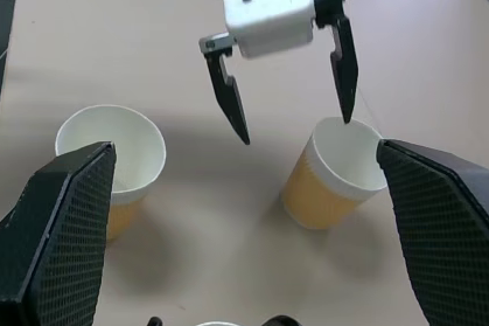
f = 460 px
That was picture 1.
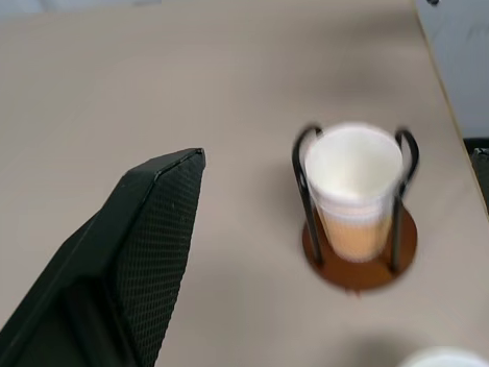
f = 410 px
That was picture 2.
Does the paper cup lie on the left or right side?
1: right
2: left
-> 1
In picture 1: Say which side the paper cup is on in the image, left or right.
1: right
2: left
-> 1
